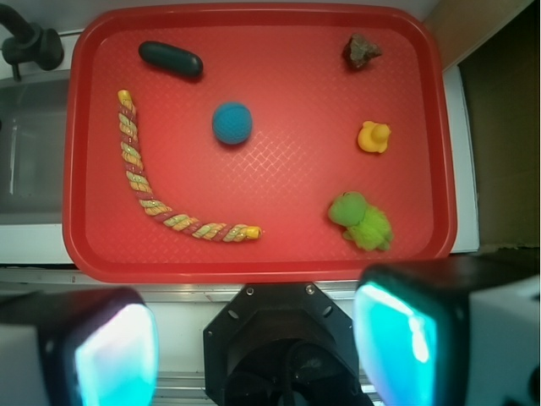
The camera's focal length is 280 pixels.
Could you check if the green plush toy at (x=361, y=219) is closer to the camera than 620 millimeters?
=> yes
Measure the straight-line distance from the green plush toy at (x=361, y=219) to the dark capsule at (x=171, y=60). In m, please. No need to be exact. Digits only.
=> 0.24
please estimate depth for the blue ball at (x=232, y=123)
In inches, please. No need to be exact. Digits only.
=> 10
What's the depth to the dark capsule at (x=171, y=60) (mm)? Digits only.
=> 266
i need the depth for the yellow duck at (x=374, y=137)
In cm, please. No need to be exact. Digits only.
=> 27
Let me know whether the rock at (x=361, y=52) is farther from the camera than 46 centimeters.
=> no
